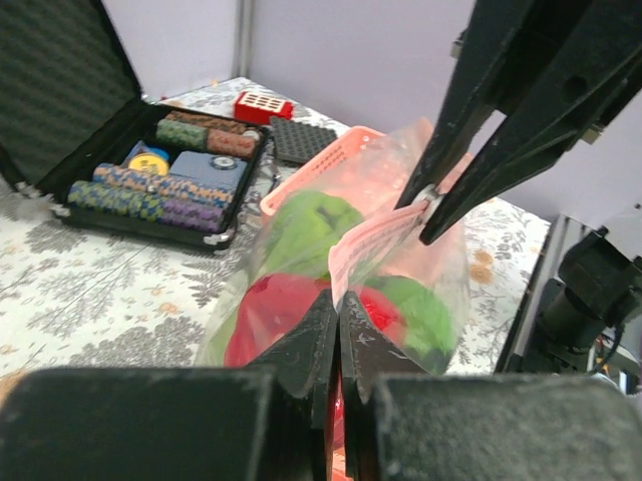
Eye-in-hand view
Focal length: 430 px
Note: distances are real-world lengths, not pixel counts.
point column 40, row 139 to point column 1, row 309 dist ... 0.206 meters
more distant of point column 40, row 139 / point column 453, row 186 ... Point column 40, row 139
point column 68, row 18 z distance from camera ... 0.578 meters
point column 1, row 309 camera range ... 0.428 meters
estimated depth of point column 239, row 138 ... 0.668 meters
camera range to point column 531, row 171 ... 0.186 meters
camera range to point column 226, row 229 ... 0.518 meters
